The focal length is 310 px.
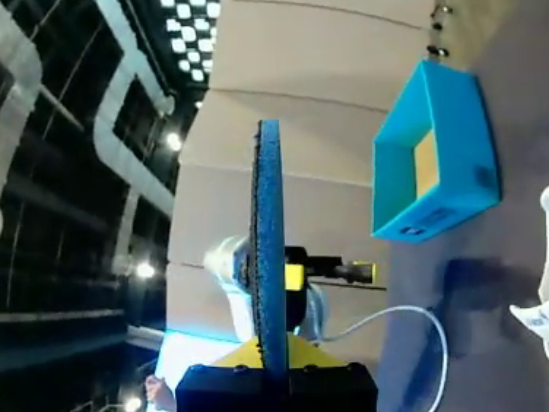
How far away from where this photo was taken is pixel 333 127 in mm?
2205

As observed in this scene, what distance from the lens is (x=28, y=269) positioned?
11.363 ft

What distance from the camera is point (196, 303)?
1.999 meters

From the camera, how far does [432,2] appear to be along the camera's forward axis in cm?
194.3

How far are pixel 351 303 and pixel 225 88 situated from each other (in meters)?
1.890

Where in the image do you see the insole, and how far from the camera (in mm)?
(270, 243), 93 mm

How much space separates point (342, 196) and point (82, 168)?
458.7cm

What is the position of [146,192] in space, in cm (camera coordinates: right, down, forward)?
(-272.4, -31.7, 617.7)

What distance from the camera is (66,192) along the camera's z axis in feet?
13.857

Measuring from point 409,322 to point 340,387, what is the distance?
0.805 m

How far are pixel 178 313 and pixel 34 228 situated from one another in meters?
3.369

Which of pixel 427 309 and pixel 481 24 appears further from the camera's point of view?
pixel 481 24

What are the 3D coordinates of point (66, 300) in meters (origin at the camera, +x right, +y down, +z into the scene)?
(-3.595, 1.568, 4.236)

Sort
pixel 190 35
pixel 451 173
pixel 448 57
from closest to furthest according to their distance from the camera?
pixel 451 173
pixel 448 57
pixel 190 35

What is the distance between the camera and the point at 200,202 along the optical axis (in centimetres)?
201.4

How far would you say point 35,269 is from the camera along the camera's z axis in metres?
3.605

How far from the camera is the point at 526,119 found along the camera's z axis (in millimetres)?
374

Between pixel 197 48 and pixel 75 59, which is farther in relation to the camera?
pixel 197 48
